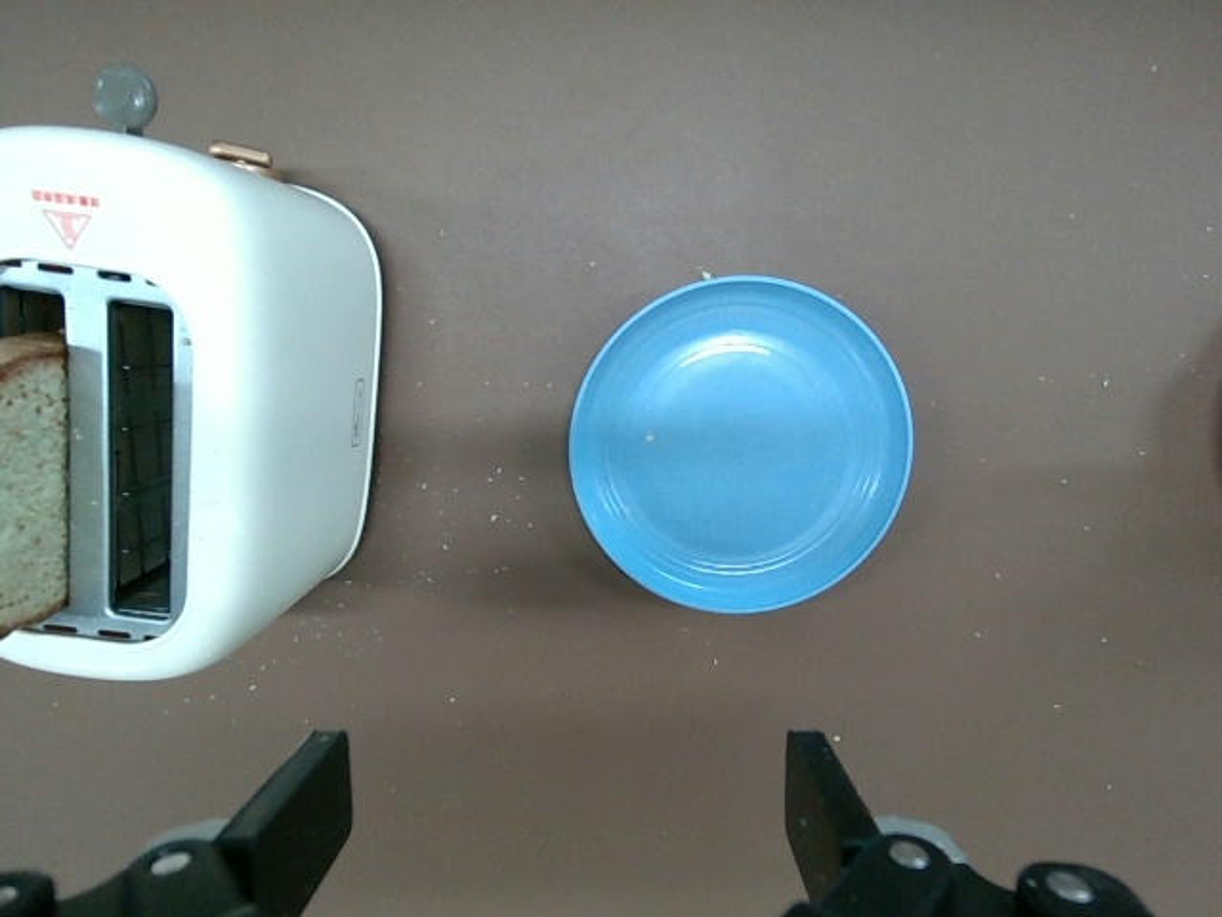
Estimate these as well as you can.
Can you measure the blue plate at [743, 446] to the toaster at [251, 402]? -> 27.0 centimetres.
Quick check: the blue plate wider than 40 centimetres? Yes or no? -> No.
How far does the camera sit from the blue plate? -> 44.6 centimetres.
